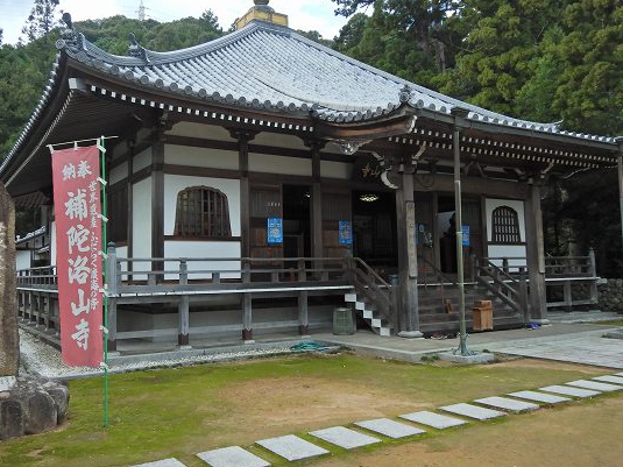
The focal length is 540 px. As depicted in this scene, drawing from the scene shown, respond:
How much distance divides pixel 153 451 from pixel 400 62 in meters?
28.1

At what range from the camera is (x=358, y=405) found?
20.6ft

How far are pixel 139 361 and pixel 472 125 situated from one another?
7.65 m

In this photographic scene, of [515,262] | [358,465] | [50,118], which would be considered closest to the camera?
[358,465]

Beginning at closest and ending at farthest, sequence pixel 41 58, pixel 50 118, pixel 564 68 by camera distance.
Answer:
pixel 50 118 < pixel 564 68 < pixel 41 58

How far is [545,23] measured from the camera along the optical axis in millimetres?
24387

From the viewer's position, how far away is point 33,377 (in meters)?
5.83

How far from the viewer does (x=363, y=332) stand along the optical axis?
39.9 ft

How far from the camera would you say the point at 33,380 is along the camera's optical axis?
5695mm

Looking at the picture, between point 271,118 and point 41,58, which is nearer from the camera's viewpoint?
point 271,118

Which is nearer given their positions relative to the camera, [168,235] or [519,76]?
[168,235]

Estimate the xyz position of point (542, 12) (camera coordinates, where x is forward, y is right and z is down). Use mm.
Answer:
(23877, 10008, -9641)

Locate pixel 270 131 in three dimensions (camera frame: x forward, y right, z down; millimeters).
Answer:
(11725, -901, -2252)

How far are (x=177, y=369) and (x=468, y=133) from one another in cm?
725

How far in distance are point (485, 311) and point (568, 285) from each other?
552cm

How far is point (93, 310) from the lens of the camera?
5.65 meters

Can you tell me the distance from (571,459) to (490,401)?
5.91 ft

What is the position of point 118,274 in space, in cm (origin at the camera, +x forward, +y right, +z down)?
(922, -339, 71)

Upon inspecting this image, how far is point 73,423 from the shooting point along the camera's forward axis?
565cm

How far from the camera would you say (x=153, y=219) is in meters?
10.6

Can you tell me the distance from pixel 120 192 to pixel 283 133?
13.9ft

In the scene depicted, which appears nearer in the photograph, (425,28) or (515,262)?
(515,262)

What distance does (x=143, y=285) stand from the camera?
9.68 m
